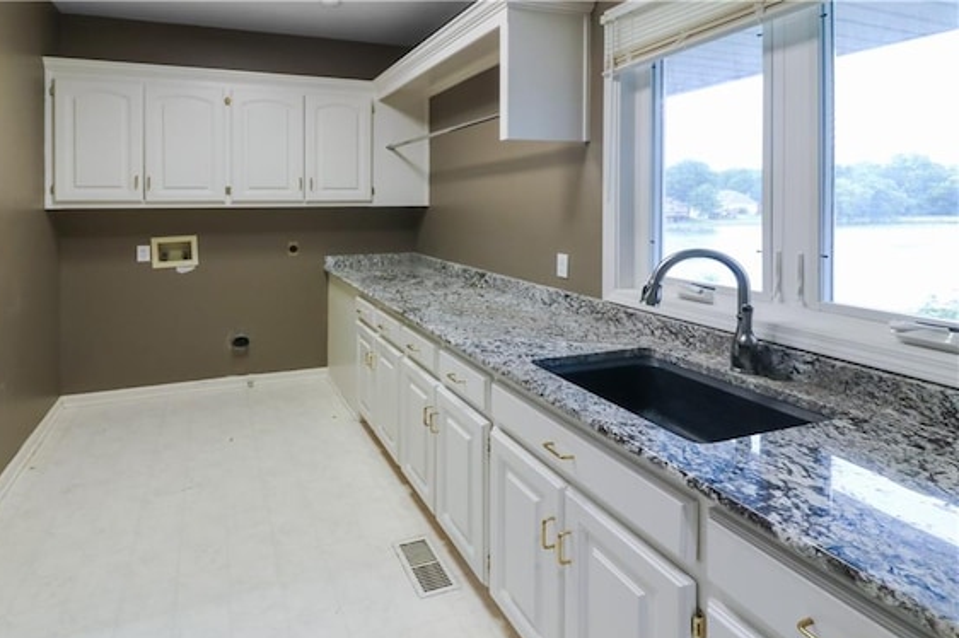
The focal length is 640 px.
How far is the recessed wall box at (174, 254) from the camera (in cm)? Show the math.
Edges: (151, 252), (198, 252)
True size ≈ 33.4 cm
Size in pixels = 198 − 151 = 47 px
Distance = focal length × true size ÷ size in pixels = 640 × 33.4 ÷ 47 = 454.8 cm
